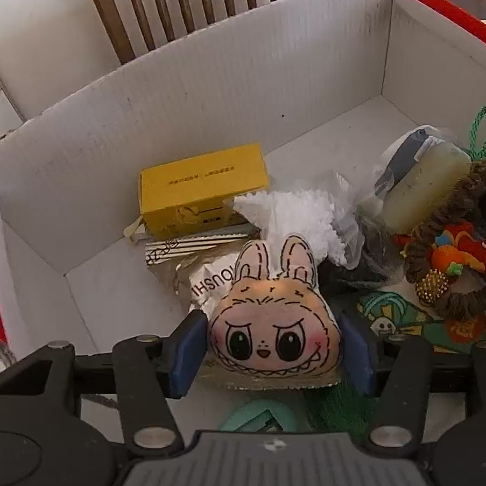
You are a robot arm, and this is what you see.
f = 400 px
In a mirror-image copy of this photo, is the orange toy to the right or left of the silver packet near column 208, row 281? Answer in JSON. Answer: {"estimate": "left"}
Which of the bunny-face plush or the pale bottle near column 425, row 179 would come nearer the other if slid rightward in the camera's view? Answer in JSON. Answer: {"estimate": "the bunny-face plush"}
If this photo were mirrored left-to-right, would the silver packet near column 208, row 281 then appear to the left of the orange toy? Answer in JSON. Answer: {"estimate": "no"}
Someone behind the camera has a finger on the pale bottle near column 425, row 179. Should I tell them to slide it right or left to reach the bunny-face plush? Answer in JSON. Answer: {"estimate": "left"}
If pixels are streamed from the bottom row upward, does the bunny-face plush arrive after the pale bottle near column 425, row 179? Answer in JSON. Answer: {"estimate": "no"}
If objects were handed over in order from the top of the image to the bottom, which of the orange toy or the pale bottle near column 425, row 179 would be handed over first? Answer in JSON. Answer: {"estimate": "the pale bottle"}
